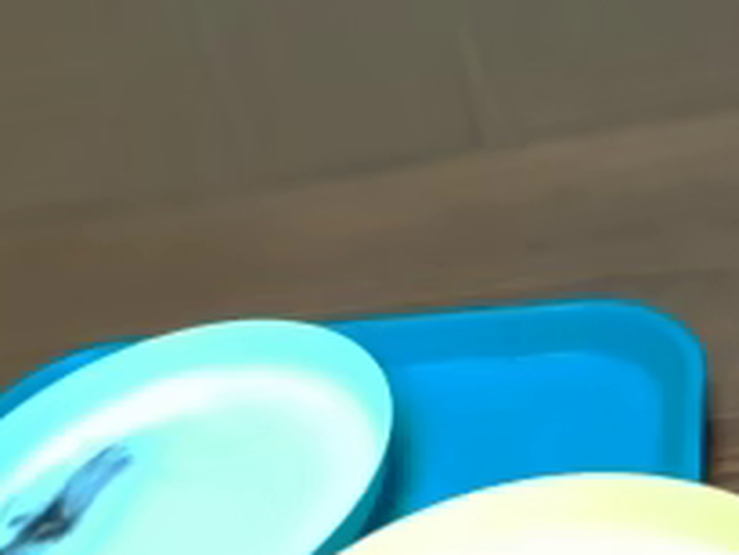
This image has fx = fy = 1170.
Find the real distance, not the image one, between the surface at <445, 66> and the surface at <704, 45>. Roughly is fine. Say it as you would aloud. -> Thirteen centimetres.
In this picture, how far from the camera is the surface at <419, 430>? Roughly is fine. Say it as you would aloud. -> Forty-three centimetres.
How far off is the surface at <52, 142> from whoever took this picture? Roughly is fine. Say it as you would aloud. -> Seventy-three centimetres.
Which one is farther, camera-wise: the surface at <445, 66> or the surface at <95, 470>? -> The surface at <445, 66>.
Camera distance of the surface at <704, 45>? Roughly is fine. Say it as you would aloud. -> Fifty-nine centimetres.
